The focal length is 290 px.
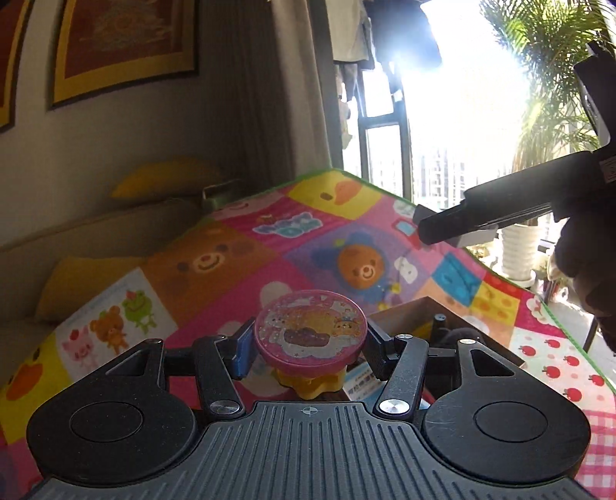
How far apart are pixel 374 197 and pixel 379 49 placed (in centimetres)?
151.5

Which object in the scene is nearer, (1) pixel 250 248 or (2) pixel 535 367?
(2) pixel 535 367

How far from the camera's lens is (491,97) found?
1479 millimetres

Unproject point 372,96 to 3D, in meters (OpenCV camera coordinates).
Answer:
(0.691, -1.718, 2.762)

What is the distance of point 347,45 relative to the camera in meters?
1.464

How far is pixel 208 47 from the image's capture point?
97.0cm

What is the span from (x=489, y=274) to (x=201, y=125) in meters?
1.162

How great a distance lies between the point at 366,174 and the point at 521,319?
3.041 meters

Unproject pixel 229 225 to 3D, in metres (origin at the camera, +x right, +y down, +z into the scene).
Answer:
(-0.154, -0.055, 0.543)

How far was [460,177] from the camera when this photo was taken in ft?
6.940

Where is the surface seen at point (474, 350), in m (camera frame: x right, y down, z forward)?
(0.058, 0.034, 0.085)

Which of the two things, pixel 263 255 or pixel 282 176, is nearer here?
pixel 263 255

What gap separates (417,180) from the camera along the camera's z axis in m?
2.637

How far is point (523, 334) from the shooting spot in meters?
0.384

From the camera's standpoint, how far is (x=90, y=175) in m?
0.898

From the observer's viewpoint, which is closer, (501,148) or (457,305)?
(457,305)

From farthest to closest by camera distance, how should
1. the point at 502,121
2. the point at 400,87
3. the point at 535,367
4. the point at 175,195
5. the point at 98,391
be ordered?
the point at 400,87, the point at 502,121, the point at 175,195, the point at 535,367, the point at 98,391

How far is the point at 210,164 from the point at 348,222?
1.965ft

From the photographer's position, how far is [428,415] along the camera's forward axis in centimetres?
5.6

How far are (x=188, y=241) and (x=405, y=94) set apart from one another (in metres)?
2.610

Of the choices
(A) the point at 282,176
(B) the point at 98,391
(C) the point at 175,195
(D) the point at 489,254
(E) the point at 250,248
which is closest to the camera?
(B) the point at 98,391

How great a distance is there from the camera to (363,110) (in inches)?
116.54

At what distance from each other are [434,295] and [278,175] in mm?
515
